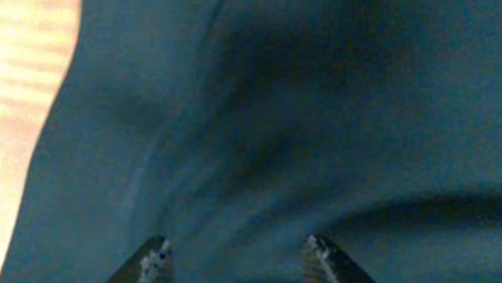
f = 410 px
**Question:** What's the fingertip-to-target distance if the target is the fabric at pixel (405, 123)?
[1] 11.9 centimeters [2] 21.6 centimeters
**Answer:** [1]

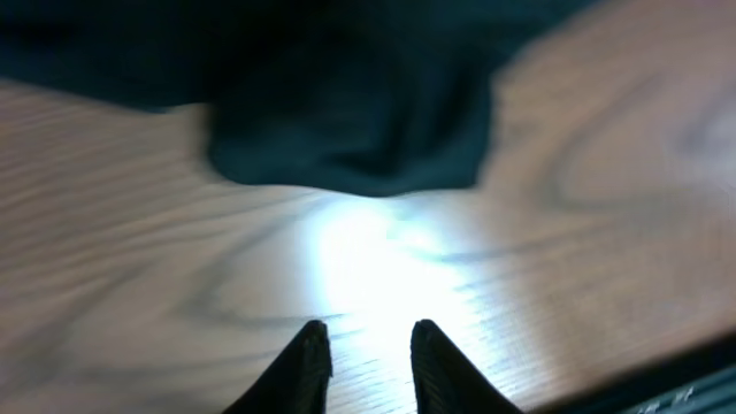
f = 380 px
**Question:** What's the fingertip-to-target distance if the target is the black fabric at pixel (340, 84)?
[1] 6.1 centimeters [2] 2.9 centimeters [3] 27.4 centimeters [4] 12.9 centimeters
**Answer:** [4]

